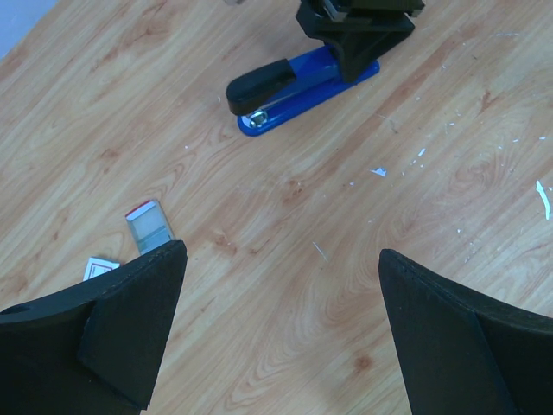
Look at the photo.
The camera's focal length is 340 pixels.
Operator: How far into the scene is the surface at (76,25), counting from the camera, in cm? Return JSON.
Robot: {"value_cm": 44.3}
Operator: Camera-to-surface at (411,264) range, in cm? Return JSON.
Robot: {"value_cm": 11.9}
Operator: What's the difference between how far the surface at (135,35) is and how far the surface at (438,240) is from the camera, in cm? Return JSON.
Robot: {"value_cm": 12.0}
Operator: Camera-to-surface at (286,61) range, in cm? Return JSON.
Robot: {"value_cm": 29.3}
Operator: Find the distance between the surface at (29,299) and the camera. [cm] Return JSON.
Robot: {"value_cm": 38.4}
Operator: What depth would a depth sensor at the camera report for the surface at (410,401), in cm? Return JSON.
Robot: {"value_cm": 10.9}
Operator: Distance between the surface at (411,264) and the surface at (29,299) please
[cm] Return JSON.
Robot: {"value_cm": 43.6}
